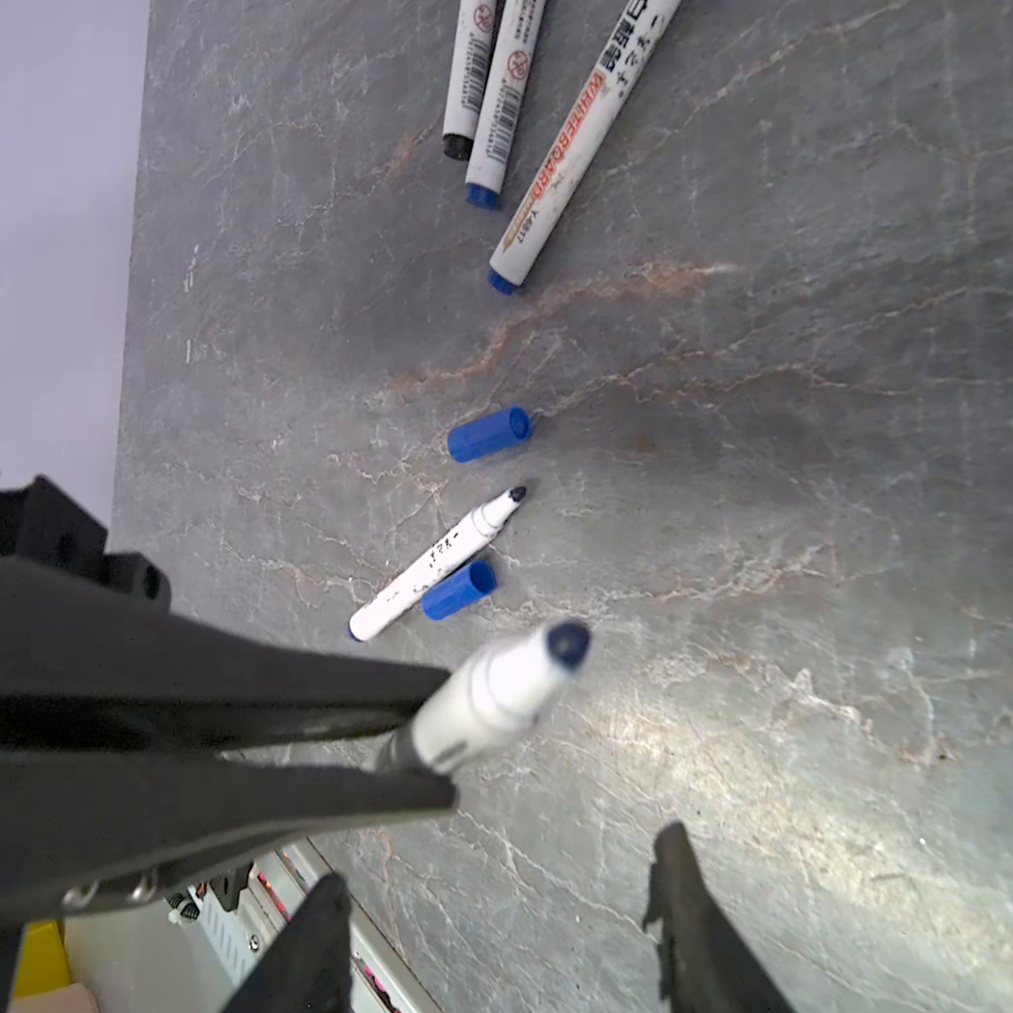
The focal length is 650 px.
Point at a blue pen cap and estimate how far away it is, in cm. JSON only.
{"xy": [485, 436], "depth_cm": 25.0}
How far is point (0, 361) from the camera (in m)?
0.577
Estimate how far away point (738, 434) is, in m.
0.191
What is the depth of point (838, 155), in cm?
17.2
